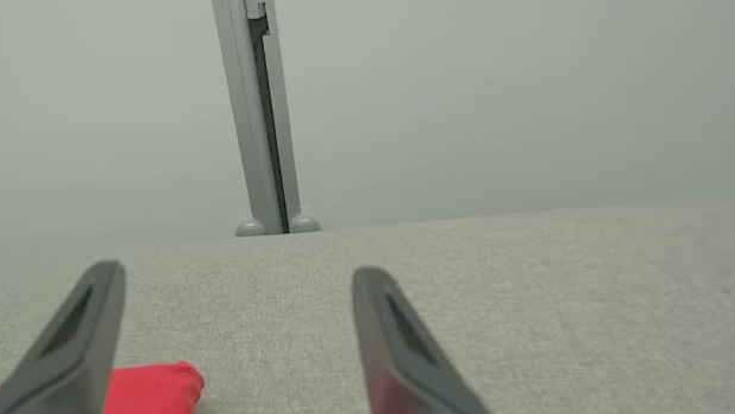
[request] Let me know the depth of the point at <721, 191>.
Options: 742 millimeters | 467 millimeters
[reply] 742 millimeters
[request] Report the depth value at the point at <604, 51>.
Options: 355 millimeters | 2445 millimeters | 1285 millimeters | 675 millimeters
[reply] 675 millimeters
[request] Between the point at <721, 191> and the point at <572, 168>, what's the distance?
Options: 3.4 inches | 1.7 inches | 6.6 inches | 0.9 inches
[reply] 6.6 inches
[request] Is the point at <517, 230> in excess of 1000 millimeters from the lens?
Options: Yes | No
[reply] No
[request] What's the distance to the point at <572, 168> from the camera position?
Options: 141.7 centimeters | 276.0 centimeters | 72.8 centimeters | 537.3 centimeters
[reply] 72.8 centimeters
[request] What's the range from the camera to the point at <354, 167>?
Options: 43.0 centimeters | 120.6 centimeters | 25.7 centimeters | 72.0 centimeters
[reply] 72.0 centimeters
